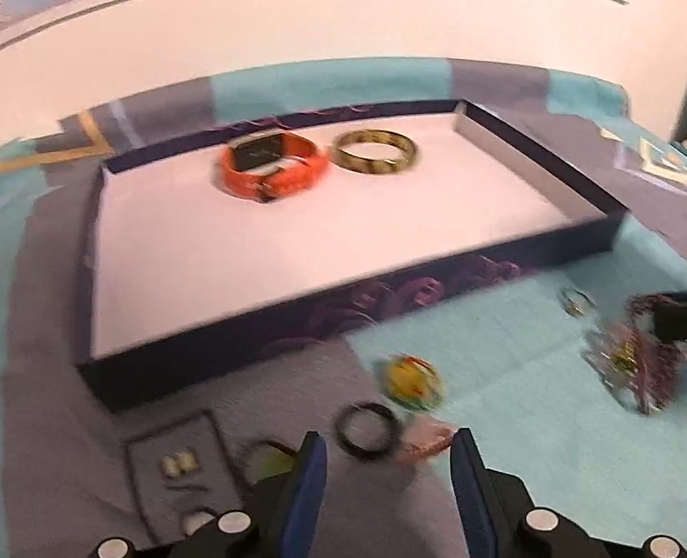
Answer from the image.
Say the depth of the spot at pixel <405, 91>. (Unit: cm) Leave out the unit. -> 41.4
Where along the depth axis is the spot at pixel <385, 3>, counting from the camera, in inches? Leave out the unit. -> 14.3
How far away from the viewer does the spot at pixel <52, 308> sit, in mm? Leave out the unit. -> 187
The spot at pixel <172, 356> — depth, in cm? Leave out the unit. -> 14.2
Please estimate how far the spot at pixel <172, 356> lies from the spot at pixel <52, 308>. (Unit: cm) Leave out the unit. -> 10.7
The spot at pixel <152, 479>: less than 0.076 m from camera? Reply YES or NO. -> NO
